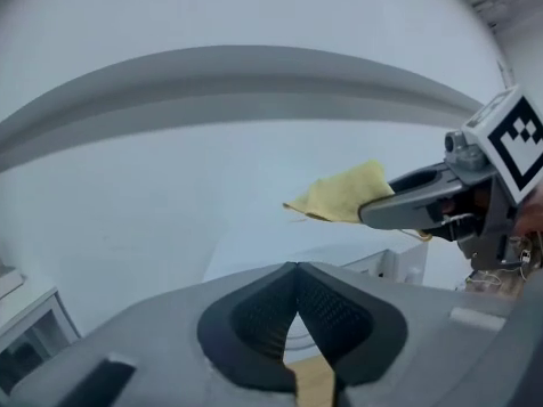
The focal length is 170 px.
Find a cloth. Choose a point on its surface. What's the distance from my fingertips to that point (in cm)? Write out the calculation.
Where the fingertips would meet: at (307, 259), depth: about 11.0 cm
Cloth: at (338, 192), depth: about 18.2 cm
Forward = object depth - fingertip depth = 18.2 - 11.0 = 7.2 cm
Right of the fingertips: about 3.8 cm
Down from the fingertips: about -4.1 cm
Total distance = sqrt(forward^2 + right^2 + down^2) = sqrt(7.2^2 + 3.8^2 + (-4.1)^2) = 9.1 cm
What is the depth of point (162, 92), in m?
0.452
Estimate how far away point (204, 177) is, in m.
0.504
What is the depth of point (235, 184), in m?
0.530
